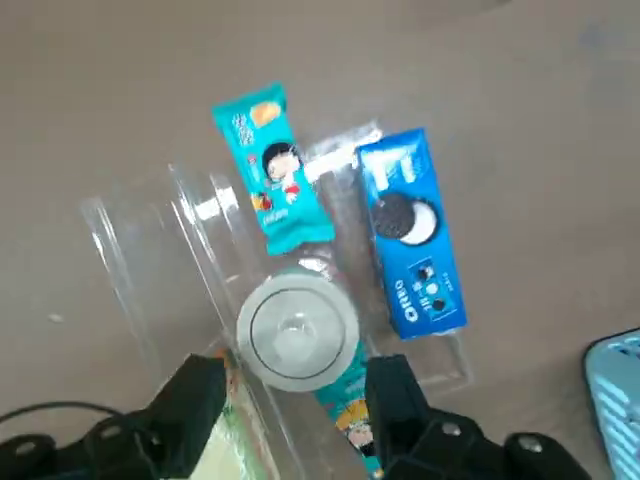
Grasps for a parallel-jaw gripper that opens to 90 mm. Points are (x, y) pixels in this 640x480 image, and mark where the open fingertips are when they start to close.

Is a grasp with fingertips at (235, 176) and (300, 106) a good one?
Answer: Yes

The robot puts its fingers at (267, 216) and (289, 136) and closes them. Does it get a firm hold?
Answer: No

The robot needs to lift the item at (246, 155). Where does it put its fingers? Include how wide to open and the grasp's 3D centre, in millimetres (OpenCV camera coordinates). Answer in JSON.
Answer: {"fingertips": [[239, 191], [317, 162]], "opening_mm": 68, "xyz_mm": [-37, -55, 318]}

